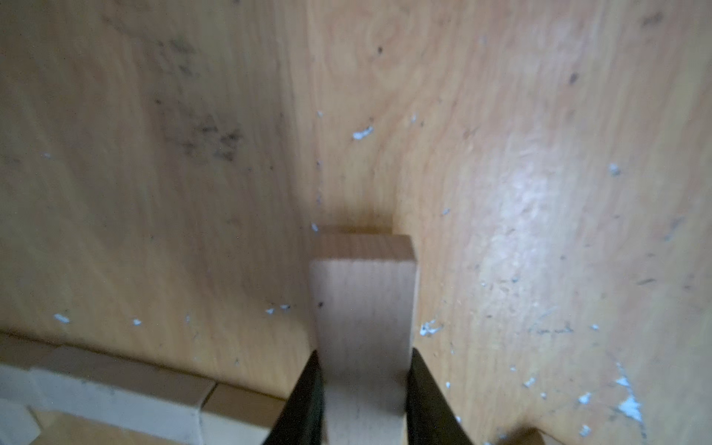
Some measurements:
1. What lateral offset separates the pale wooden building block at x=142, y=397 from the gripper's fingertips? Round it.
Roughly 10 cm to the left.
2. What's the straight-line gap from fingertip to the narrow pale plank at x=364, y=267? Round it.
Around 5 cm, I'd say.
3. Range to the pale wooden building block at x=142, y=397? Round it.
Estimated at 12 cm.
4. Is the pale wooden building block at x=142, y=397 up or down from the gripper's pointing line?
Move down.
